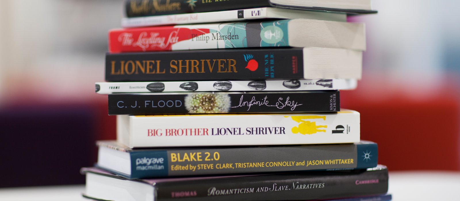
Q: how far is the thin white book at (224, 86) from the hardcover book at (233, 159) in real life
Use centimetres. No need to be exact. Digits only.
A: 6
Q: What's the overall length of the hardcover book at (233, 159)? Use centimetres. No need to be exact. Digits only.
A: 24
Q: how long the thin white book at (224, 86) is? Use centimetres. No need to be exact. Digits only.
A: 23
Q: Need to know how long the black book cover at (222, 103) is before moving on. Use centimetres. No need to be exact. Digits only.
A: 20
